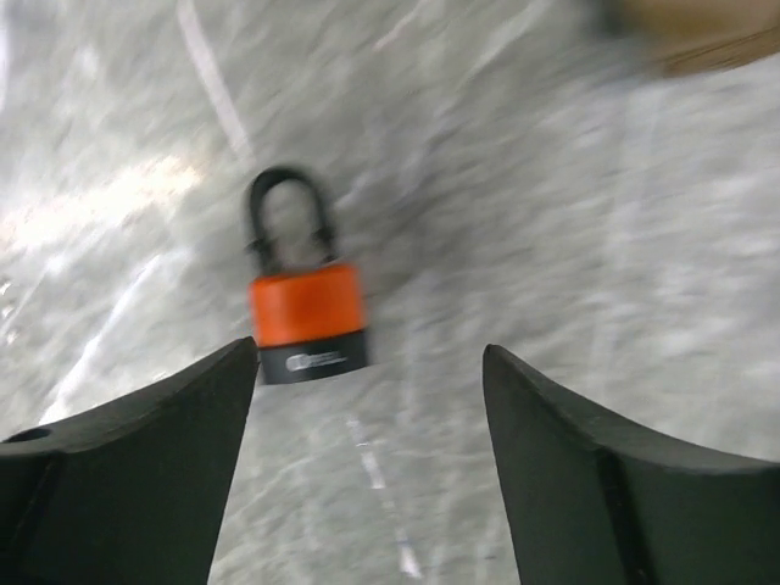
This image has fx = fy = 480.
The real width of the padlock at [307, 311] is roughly 3.9 centimetres.
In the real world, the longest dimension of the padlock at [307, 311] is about 8.6 centimetres.
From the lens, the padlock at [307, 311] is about 18.5 centimetres away.
